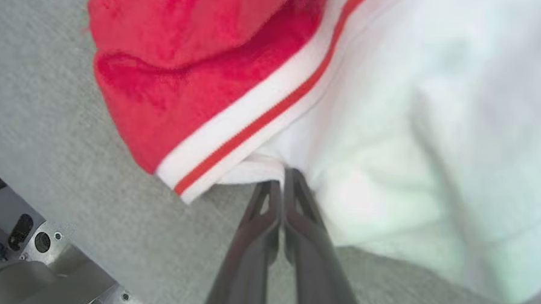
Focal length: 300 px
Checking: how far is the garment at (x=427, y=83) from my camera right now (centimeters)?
8.3
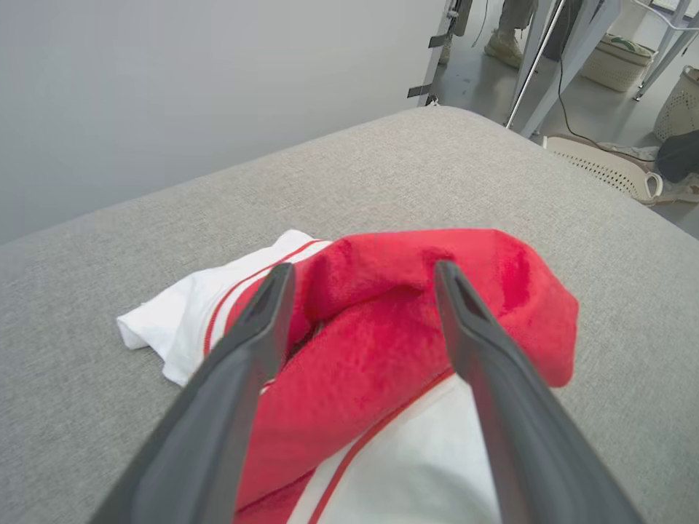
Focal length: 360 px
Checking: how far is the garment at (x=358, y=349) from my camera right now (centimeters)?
14.5
